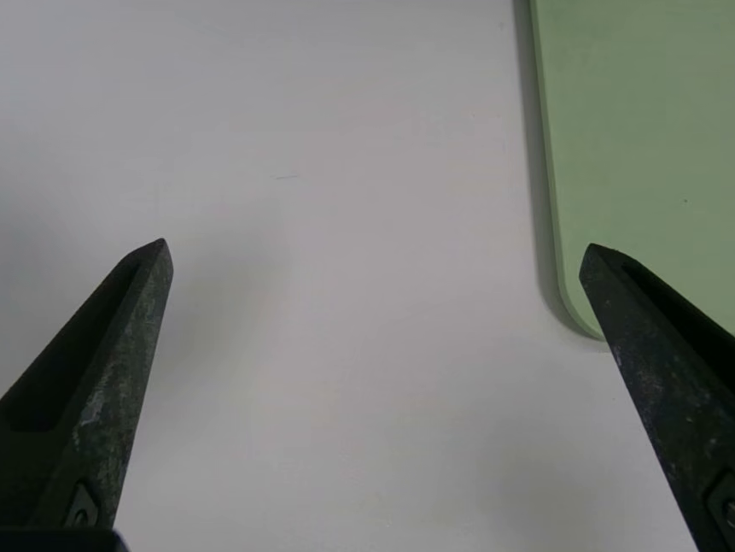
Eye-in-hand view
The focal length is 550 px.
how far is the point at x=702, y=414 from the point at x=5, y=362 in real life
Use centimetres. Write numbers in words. twenty-nine centimetres
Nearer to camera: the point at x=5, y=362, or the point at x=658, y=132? the point at x=5, y=362
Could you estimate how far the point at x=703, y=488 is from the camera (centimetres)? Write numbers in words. nine centimetres
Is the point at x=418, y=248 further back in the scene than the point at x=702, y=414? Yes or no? yes
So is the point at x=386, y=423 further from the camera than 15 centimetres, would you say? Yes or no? yes
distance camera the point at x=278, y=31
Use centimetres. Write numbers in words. thirty-three centimetres
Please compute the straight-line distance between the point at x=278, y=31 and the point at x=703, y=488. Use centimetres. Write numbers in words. thirty-two centimetres
